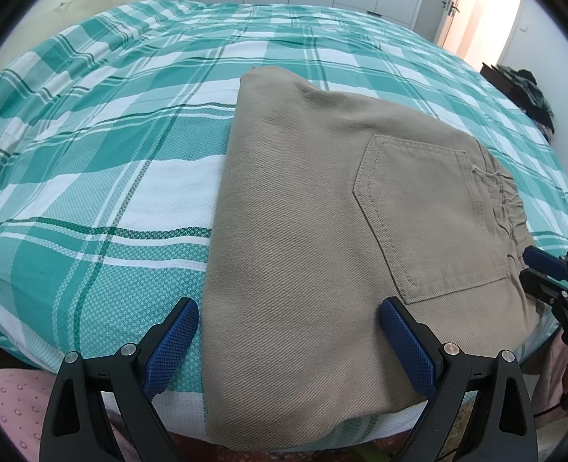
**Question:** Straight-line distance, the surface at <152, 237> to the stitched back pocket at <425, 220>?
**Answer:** About 178 mm, straight-line.

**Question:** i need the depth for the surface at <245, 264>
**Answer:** Looks like 98 mm.

